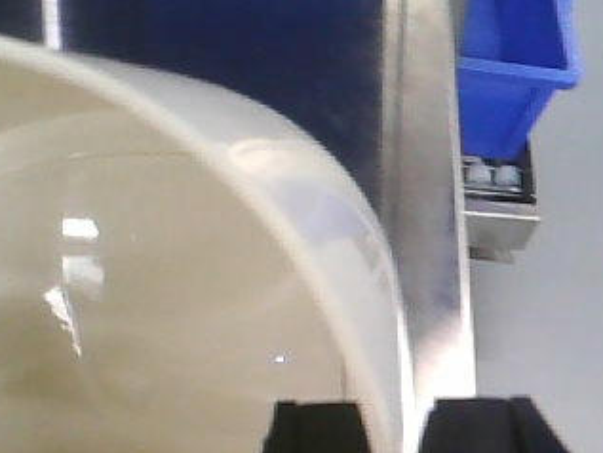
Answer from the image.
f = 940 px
the white bin at (82,280) camera depth:
18.3 centimetres
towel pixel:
towel not found
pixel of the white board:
not in the image
